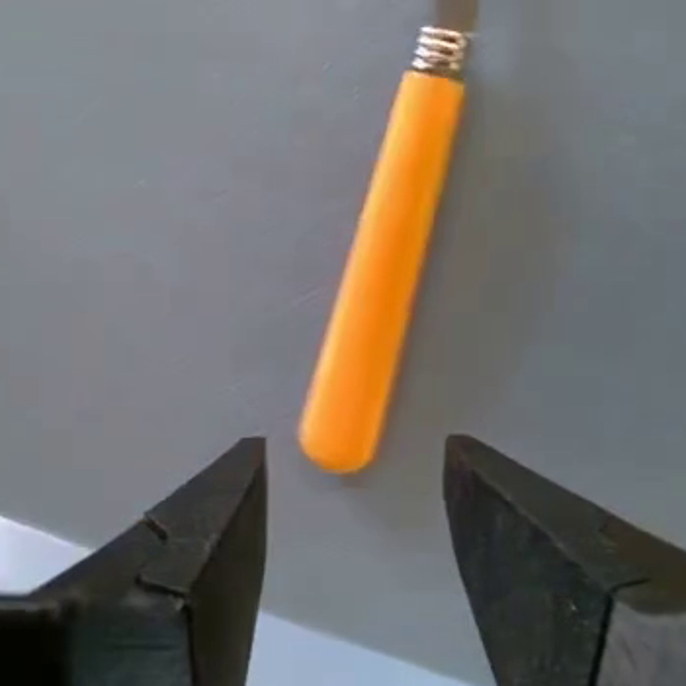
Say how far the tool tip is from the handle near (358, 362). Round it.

5 centimetres

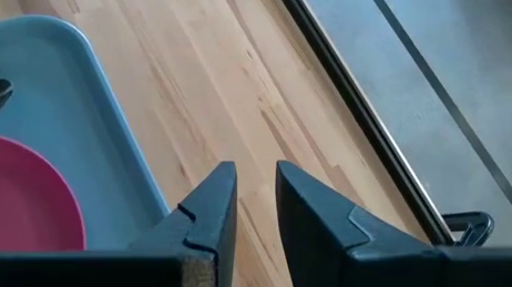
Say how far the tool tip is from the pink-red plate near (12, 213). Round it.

37 centimetres

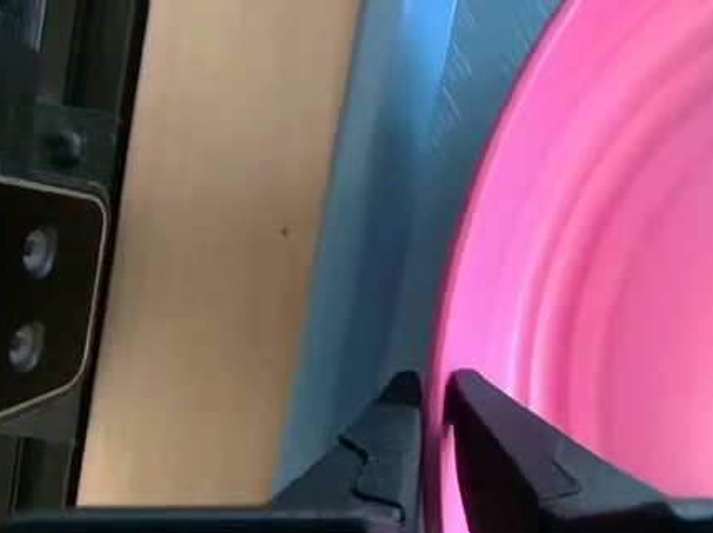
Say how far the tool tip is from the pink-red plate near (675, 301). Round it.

6 centimetres

